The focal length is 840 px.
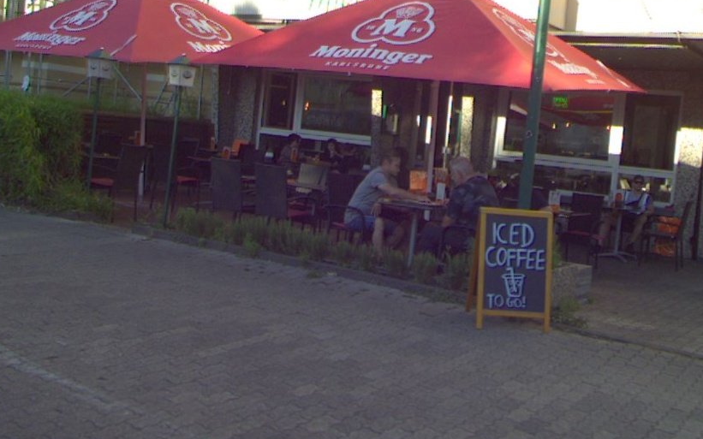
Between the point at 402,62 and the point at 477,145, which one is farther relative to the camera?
the point at 477,145

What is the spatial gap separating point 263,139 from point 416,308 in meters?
11.9

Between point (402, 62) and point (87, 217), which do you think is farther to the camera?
point (87, 217)

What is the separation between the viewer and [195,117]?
18382mm

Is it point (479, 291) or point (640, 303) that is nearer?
point (479, 291)

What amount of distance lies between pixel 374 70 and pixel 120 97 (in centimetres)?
1311

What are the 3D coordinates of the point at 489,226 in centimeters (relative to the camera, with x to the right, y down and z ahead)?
(102, 4, 621)

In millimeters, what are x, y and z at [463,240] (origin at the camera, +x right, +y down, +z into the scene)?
(1020, 177, 7622)

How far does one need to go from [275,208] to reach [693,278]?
5.85 meters

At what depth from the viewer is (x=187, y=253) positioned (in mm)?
8162

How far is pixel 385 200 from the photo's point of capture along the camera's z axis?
8.16m

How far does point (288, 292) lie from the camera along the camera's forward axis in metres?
6.91

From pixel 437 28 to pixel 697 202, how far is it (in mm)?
6453

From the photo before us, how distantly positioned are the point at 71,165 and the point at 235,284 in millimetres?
4013

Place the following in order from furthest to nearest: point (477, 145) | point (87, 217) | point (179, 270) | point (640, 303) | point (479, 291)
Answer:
point (477, 145) > point (87, 217) > point (640, 303) > point (179, 270) > point (479, 291)

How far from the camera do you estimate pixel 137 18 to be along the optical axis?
10882mm

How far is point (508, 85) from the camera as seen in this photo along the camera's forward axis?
7273 mm

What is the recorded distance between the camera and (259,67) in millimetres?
8588

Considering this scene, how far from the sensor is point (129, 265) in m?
7.52

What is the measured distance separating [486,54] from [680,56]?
20.9 ft

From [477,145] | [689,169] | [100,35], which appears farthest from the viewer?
[477,145]

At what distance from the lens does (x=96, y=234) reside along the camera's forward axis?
29.3 ft

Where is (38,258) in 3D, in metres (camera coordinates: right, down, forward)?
(-2.73, 0.32, 7.52)
